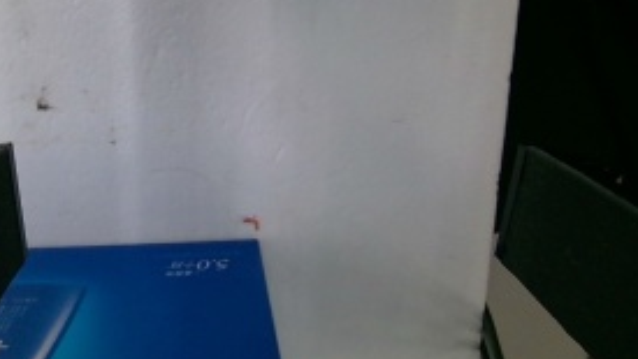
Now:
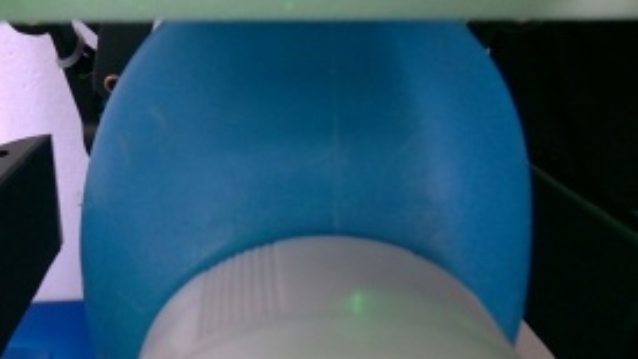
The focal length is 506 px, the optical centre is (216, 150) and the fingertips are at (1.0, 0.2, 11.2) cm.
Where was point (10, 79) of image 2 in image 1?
[48, 6]
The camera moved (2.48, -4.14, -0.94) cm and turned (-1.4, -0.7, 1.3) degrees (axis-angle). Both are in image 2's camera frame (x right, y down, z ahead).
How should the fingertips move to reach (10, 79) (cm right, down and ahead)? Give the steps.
In image 1: (48, 6)
Lens distortion: small
Corrected for the turn = (48, 6) rotated by (1.4, 0.7, -1.3) degrees = (50, -3)
Shift in y = -3 - 79 = -82 px
Pixels from centre = -3 - 150 = -153 px
Depth = (focal length * move down - pixels from centre * move ahead) / shift = (506 * (-4.14) - (-153) * (-0.94)) / (-82) = (-2094.84 - 143.82) / (-82) = -2238.66 / (-82) = 27.3 cm
Right of the camera = (x - centre x) * depth / focal length = (10 - 216) * 27.3 / 506 = -11.1 cm
Down from the camera = (y - centre y) * depth / focal length = (79 - 150) * 27.3 / 506 = -3.8 cm
Offset = (right, down, depth) - fingertips = (-11.1, -3.8, 27.3) - (1.0, 0.2, 11.2) = (-12.1, -4.0, 16.1) cm
Between the fingers? no
